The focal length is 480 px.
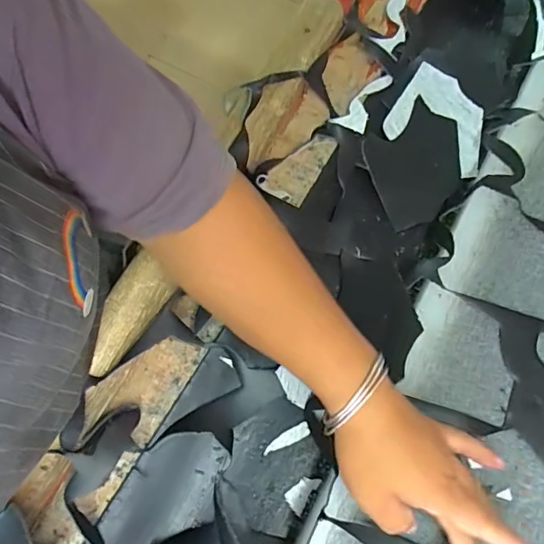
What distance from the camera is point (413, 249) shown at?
475 mm

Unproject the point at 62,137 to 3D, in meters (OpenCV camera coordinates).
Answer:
(-0.112, -0.072, 0.255)

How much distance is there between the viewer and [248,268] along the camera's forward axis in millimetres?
330

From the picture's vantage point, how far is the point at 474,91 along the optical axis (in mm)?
509

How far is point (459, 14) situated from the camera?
0.55 metres

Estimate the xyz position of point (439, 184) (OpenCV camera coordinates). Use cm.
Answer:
(17.0, -8.8, 48.3)

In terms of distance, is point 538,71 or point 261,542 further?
point 538,71

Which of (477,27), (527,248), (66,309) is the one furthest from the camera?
(477,27)

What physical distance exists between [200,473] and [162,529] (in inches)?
2.02

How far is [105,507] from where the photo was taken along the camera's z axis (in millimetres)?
385

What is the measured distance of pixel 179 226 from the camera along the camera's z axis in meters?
0.32

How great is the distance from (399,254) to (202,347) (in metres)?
0.21

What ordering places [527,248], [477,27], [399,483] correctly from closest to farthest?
1. [399,483]
2. [527,248]
3. [477,27]

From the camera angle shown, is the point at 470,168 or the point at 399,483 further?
the point at 470,168

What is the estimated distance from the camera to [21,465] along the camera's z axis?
267mm

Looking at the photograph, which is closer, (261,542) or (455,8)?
(261,542)

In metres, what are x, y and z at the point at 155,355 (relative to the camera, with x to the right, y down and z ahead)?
(-0.103, 0.074, 0.422)

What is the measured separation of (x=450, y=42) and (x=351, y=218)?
0.795ft

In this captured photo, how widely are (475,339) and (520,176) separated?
0.16 metres

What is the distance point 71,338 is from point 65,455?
0.15m

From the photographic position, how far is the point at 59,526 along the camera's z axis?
1.242 ft

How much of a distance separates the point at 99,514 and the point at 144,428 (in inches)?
2.87

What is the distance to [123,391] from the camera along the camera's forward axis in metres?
0.41
